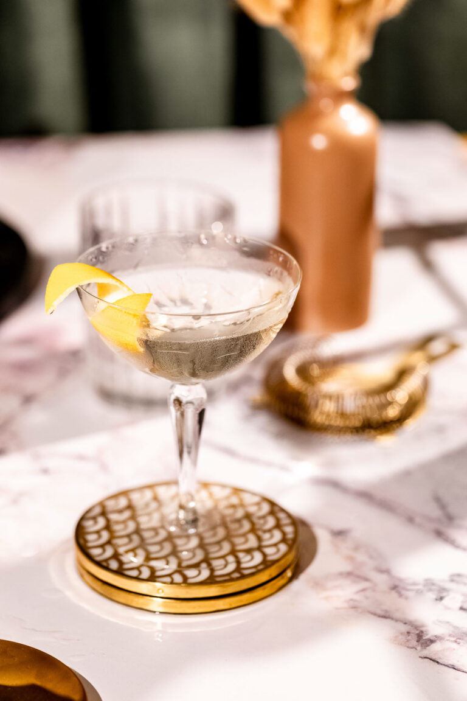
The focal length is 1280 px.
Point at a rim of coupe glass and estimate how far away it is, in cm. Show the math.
Location: (194, 313)
Opposite edges: (78, 286), (301, 277)
Apparent size = √((301 − 78)² + (286 − 277)²) = 223 px
Physical size ≈ 10.4 cm
Distance = focal length × physical size / apparent size = 1280 × 10.4 / 223 = 59.7 cm
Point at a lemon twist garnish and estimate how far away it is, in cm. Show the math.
Location: (112, 313)
Opposite edges: (52, 270), (139, 328)
Apparent size = √((139 − 52)² + (328 − 270)²) = 105 px
Physical size ≈ 4.6 cm
Distance = focal length × physical size / apparent size = 1280 × 4.6 / 105 = 56.1 cm
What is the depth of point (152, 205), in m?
0.785
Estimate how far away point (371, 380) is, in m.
0.763
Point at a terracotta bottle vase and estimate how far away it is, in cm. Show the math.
Location: (329, 205)
Opposite edges: (328, 83), (329, 331)
Apparent size = √((329 − 328)² + (331 − 83)²) = 248 px
Physical size ≈ 15.7 cm
Distance = focal length × physical size / apparent size = 1280 × 15.7 / 248 = 81.0 cm
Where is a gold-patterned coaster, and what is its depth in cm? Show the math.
Location: (187, 560)
Opposite edges: (78, 549), (296, 549)
Apparent size = 296 − 78 = 218 px
Physical size ≈ 10.3 cm
Distance = focal length × physical size / apparent size = 1280 × 10.3 / 218 = 60.5 cm
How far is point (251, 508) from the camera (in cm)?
63.8
